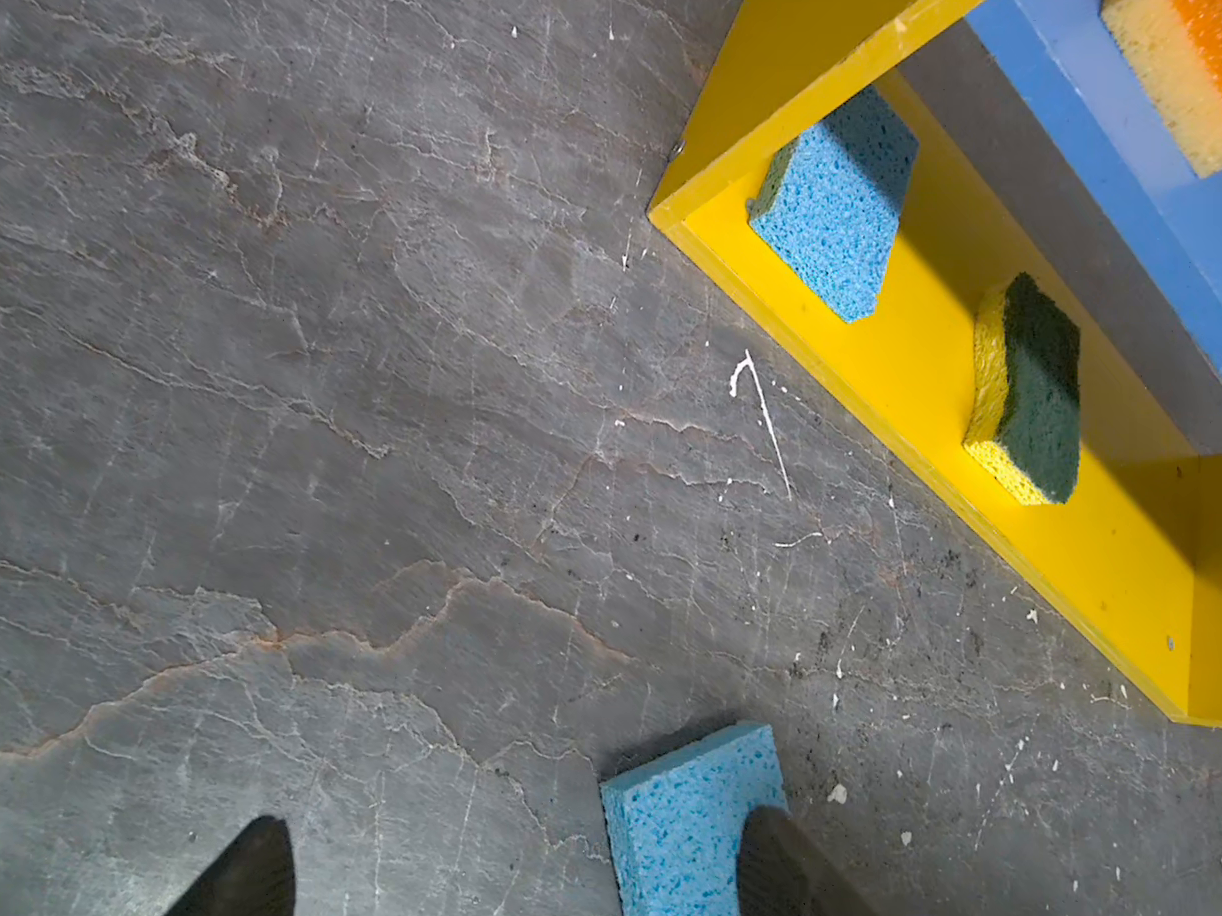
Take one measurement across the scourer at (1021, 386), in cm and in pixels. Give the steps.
Physical span ≈ 12.3 cm
Opposite edges: (1021, 274), (1021, 502)
Apparent span = 502 - 274 = 228 px
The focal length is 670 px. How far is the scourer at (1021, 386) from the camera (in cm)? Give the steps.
Distance = focal length * physical span / apparent span = 670 * 12.3 / 228 = 36.1 cm
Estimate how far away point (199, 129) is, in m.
0.22
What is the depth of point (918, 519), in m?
0.36
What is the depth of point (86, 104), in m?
0.20
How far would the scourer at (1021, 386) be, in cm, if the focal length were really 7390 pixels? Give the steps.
Distance = focal length * physical span / apparent span = 7390 * 12.3 / 228 = 398.7 cm
